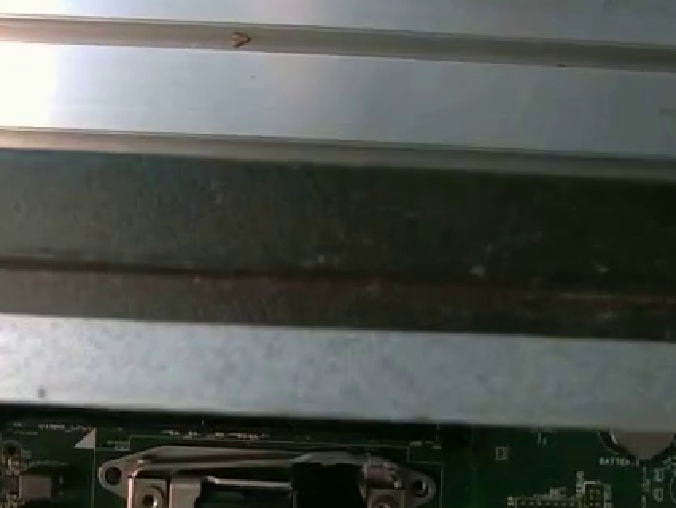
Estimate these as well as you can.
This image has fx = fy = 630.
- I'd like to know which is nearer the camera: the point at (x=107, y=238) or the point at (x=147, y=125).
= point at (x=107, y=238)
- Looking at this photo, what's the depth of the point at (x=640, y=7), in centimetres? Leave out the unit.
= 23.3
- Can you tell how much farther the camera is from the point at (x=310, y=448) than from the point at (x=431, y=363), in centimetres? Leave out the unit.
= 14.7
